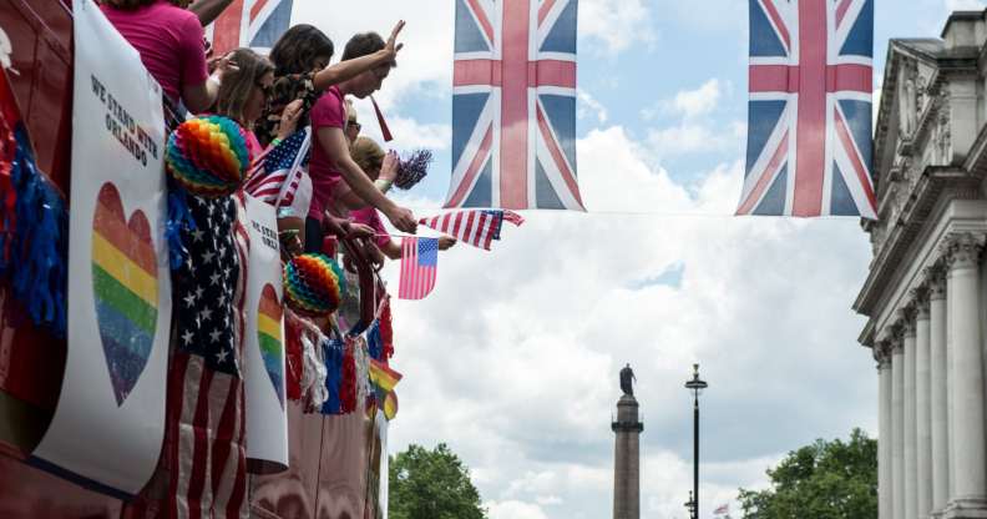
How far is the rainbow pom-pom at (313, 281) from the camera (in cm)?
746.9
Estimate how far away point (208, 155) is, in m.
5.57
